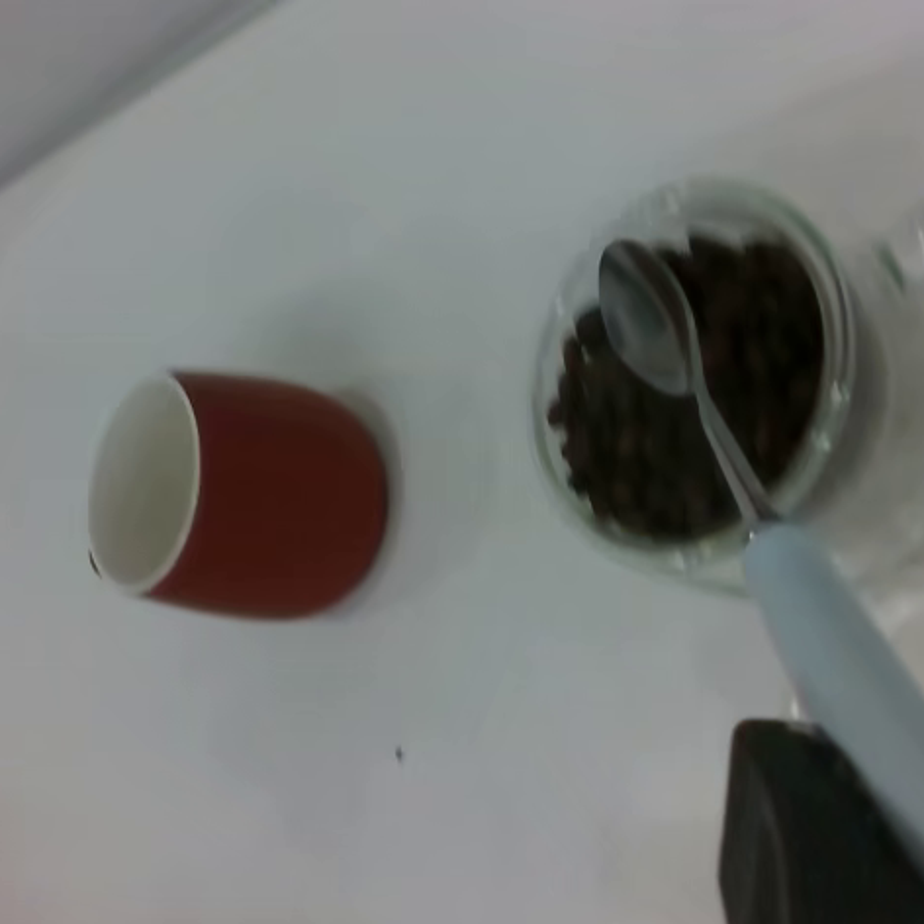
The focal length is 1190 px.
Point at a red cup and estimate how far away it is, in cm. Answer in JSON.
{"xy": [237, 498], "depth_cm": 40.4}
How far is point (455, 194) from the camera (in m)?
0.45
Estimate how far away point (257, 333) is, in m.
0.54
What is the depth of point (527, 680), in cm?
39.8
